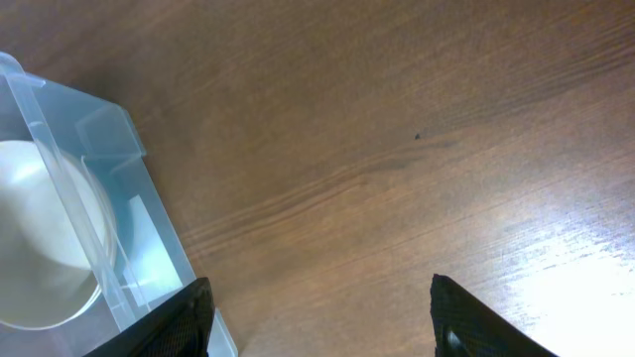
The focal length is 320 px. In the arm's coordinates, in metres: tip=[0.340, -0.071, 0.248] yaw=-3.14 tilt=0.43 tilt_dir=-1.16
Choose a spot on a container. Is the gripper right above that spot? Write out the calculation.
Container: pixel (77, 127)
Where the gripper would land: (357, 201)
Offset right in the picture ≈ -0.261 m
Offset up in the picture ≈ 0.072 m
Picture right, in the arm's axes = (cos(yaw), sin(yaw)) = (cos(-3.14), sin(-3.14)) = (-1.000, -0.002)
Picture up, in the arm's axes = (-sin(yaw), cos(yaw)) = (0.002, -1.000)
Move = offset right × picture right + offset up × picture up = -0.261 × (-1.000, -0.002) + 0.072 × (0.002, -1.000) = (0.261, -0.071) m
New position = tip + move = (0.340, -0.071) + (0.261, -0.071) = (0.601, -0.142) m
Distance to move = √(0.261² + (-0.071)²) = 0.270 m
Lined up (within 0.02 m)? 0.270 ≥ 0.02, so no
